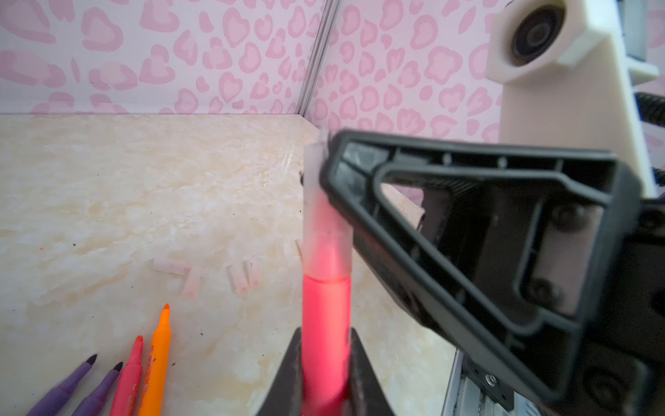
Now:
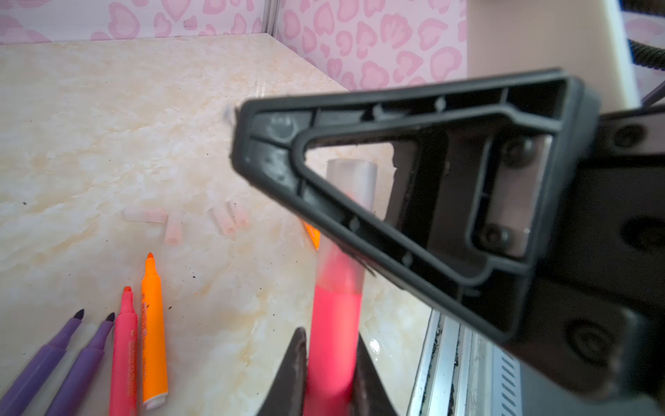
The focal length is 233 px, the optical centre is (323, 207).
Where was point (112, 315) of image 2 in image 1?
[120, 365]
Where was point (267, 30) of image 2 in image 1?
[299, 112]
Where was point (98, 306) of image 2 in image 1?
[110, 353]
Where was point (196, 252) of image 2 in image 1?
[208, 308]
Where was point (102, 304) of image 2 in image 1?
[114, 351]
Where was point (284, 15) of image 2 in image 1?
[315, 102]
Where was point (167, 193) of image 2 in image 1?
[192, 247]
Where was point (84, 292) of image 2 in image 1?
[100, 337]
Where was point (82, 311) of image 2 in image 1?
[95, 356]
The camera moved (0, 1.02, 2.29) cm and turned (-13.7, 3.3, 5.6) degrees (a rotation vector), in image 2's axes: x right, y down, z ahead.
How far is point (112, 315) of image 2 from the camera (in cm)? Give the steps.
Same point in image 1: (120, 365)
Lens distortion: small, but non-square pixels can throw off triangulation
Depth ≈ 19.6 cm
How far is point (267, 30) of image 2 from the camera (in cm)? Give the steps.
Same point in image 1: (299, 112)
Lens distortion: small, but non-square pixels can throw off triangulation
Depth ≈ 74.9 cm
